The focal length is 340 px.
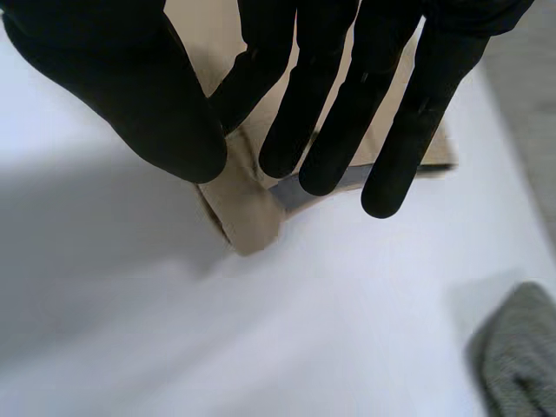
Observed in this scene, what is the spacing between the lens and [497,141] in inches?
23.66

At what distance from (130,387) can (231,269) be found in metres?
0.081

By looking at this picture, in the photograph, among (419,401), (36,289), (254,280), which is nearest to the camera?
(36,289)

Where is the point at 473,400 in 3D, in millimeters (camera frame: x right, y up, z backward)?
(192, -188, -327)

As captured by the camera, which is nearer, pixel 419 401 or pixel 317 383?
pixel 317 383

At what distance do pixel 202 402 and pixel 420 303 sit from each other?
0.225m

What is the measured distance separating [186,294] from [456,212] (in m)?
0.375

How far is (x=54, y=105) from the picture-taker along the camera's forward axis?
182 millimetres

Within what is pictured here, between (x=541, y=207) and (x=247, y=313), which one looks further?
(x=541, y=207)

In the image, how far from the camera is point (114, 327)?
17.4cm

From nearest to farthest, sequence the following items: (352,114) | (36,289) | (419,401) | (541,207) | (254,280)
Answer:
(352,114) < (36,289) < (254,280) < (419,401) < (541,207)

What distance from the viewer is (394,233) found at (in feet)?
1.094

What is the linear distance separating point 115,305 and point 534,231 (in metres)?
0.679

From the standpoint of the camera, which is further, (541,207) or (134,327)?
(541,207)

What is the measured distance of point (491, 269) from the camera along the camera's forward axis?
0.447m

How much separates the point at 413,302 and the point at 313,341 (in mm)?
132

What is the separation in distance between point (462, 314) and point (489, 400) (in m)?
0.084

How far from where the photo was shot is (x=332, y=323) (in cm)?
24.8

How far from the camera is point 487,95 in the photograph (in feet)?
1.973

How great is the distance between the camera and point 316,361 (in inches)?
9.14

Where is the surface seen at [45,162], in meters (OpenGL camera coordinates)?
(-0.117, 0.022, -0.173)

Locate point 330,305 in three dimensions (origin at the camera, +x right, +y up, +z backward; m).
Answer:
(0.041, -0.073, -0.252)

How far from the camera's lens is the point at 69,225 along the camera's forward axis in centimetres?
17.3
